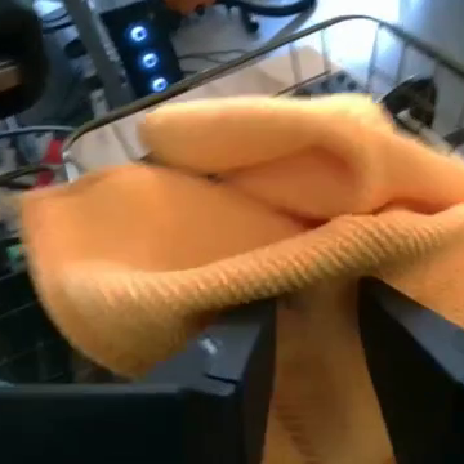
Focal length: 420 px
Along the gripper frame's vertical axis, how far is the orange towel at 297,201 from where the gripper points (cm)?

Up by 2.3 centimetres

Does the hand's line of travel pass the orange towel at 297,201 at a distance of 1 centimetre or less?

No

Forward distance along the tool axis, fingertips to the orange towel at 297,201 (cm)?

Roughly 1.6 centimetres

